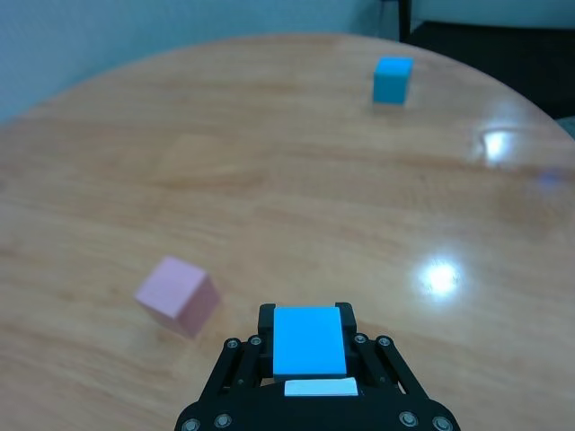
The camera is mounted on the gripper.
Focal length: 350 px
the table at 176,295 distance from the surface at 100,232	0.12 m
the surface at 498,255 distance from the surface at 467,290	0.03 m
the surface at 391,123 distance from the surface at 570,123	1.59 m
